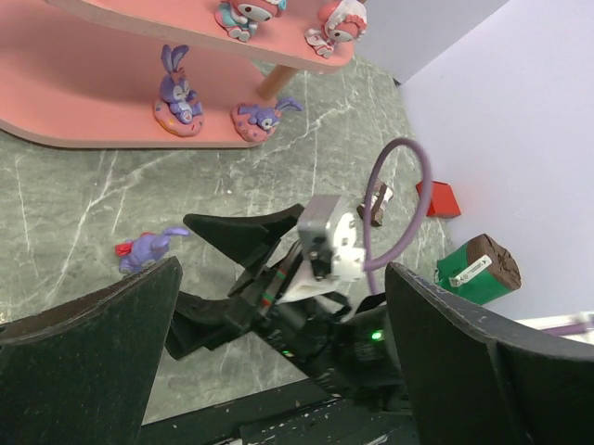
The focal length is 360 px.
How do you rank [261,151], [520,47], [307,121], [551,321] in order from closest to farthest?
[551,321] < [261,151] < [307,121] < [520,47]

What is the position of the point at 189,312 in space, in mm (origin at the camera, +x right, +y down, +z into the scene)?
(-75, 62, 256)

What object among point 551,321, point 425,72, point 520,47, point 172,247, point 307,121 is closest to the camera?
point 551,321

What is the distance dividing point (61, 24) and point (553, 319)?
1.847 ft

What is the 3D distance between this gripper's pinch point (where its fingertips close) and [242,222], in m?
0.193

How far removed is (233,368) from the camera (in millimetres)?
404

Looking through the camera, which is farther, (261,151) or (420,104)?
(420,104)

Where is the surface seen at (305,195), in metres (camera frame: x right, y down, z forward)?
(0.016, -0.048, 0.591)

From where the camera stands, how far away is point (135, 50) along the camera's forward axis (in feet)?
1.473

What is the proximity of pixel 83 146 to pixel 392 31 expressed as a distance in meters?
0.776

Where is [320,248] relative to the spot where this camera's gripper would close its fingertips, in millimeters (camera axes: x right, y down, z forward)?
(22, -2, 83)

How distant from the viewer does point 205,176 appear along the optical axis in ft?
1.576

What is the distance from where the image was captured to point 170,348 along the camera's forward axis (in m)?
0.295

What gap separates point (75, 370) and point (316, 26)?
411 millimetres

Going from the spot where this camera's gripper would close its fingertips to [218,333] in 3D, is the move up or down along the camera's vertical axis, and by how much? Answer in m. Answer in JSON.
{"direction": "down", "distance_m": 0.055}

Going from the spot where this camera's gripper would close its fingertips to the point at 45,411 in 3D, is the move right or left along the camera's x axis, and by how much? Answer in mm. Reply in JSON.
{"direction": "left", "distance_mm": 43}

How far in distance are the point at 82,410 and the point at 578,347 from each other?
0.340 feet

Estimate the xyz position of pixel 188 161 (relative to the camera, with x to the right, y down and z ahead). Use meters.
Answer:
(-0.139, -0.082, 0.472)

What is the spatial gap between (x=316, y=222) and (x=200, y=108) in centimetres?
28.7

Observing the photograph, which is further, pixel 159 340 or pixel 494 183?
pixel 494 183

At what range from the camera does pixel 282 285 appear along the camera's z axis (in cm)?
26.6

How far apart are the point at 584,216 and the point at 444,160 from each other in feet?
1.083

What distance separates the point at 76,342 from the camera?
8.0cm

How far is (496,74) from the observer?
84.6cm

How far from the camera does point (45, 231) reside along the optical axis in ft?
1.114

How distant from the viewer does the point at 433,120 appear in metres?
0.965

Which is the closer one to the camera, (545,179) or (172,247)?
(172,247)
